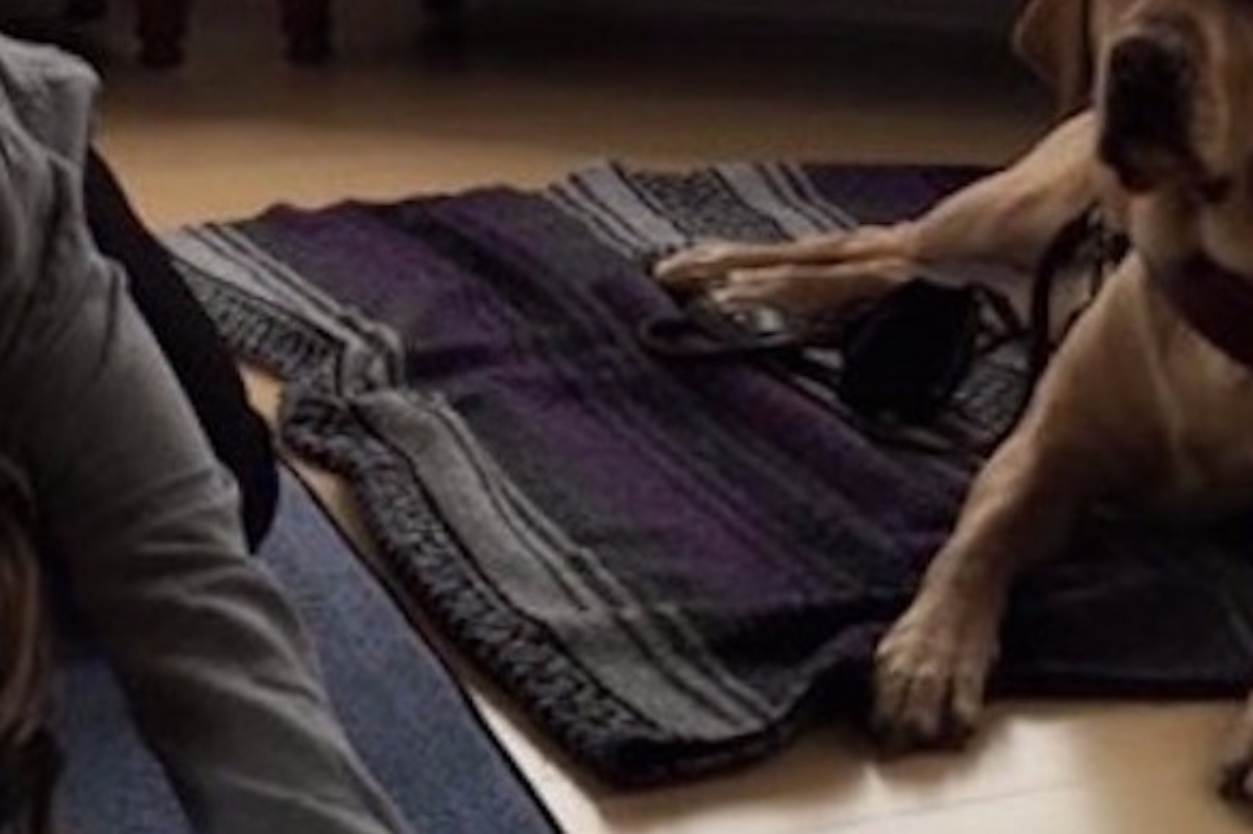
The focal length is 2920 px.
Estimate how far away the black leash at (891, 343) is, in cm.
226.0
